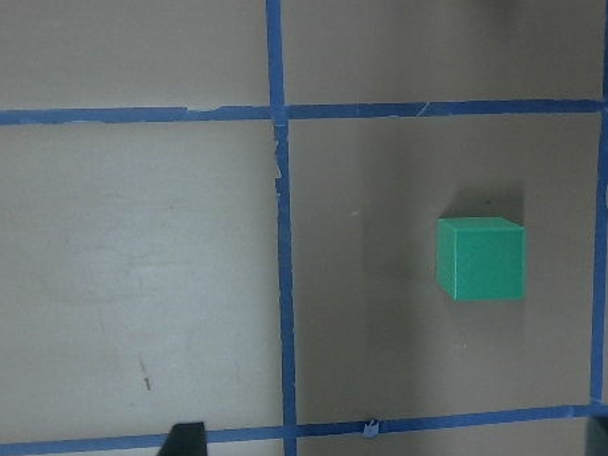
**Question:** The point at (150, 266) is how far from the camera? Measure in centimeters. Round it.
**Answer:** It's roughly 46 cm from the lens.

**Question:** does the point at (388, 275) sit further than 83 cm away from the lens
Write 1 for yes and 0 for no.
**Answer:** 0

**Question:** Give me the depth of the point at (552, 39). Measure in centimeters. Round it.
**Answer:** Roughly 43 cm.

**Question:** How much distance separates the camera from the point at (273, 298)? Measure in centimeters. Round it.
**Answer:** It's 46 cm away.

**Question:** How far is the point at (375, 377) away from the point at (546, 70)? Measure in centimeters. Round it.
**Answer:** Somewhere around 26 cm.

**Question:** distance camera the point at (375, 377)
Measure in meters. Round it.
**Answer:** Close to 0.48 m.

